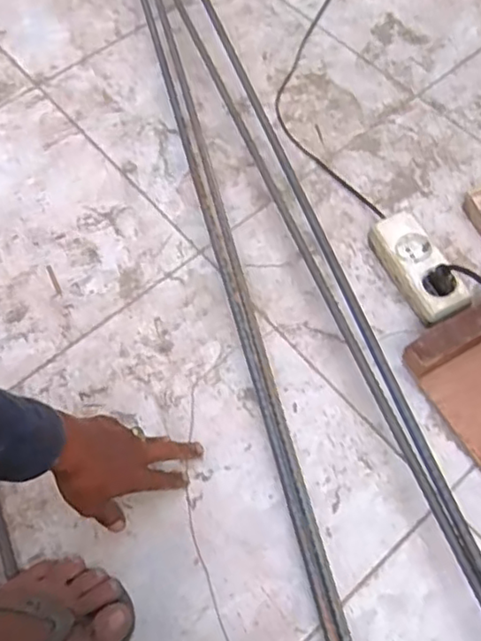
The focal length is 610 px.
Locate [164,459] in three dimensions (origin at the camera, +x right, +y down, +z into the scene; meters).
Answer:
(-0.075, 0.137, 0.621)

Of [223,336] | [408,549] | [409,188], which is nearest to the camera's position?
[408,549]

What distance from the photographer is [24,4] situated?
1038 millimetres

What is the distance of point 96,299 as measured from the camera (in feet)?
2.482

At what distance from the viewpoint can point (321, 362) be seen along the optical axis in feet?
2.291

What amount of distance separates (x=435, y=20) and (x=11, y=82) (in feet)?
2.196

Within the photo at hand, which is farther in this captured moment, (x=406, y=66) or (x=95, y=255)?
(x=406, y=66)

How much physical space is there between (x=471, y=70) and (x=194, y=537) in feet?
2.471

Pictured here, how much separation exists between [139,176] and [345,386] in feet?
1.328

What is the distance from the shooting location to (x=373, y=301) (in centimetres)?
72.6

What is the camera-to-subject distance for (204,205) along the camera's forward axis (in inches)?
29.13

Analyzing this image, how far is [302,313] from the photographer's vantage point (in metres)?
0.724

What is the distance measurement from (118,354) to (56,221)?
21.7cm

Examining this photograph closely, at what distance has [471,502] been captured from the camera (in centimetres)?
61.8

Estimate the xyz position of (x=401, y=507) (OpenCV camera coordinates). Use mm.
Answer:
(163, 188, 621)

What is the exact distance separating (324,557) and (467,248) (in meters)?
0.410

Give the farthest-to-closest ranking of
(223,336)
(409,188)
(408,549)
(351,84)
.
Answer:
(351,84)
(409,188)
(223,336)
(408,549)

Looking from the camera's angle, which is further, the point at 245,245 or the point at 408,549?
the point at 245,245

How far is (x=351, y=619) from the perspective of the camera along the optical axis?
581 mm

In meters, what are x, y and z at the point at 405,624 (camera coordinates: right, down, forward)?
(0.153, 0.282, 0.576)

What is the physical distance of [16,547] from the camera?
63.8cm

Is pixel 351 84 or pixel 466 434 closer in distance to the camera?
pixel 466 434

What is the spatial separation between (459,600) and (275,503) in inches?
7.64
